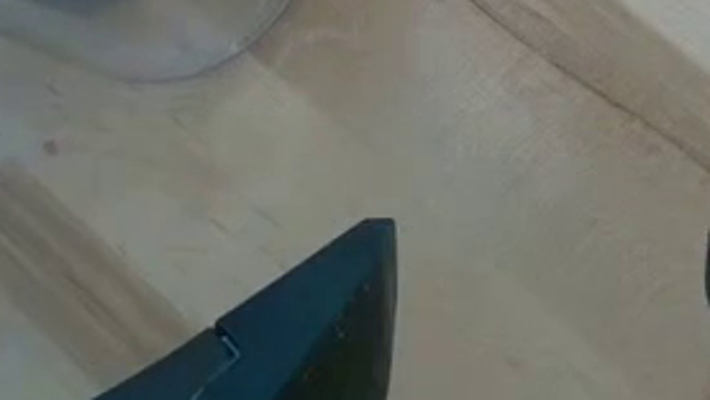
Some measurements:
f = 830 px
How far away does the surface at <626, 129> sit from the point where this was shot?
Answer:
0.157 metres
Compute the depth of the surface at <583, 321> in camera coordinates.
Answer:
0.153 metres
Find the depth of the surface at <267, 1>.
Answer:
0.170 metres
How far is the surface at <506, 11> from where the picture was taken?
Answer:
0.164 metres
